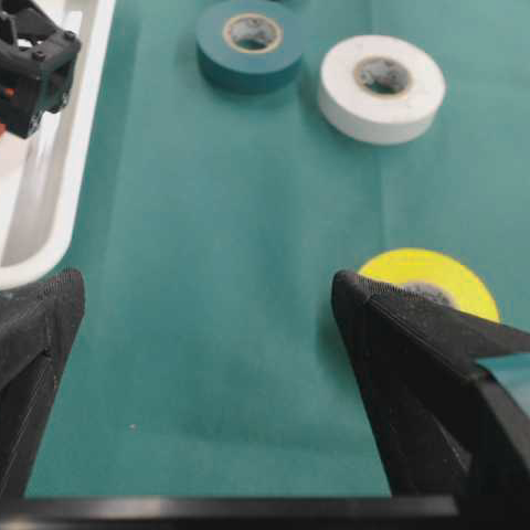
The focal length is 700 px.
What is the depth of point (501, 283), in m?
0.377
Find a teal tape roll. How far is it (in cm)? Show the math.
Pixel: (251, 49)
Endpoints: (198, 46), (303, 46)
Span in pixels = 303 - 198 = 105 px
Real span ~ 6.6 cm
Depth = focal length * real span / span in pixels = 700 * 6.6 / 105 = 44.0 cm
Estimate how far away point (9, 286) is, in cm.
31.9
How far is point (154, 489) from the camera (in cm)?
31.2
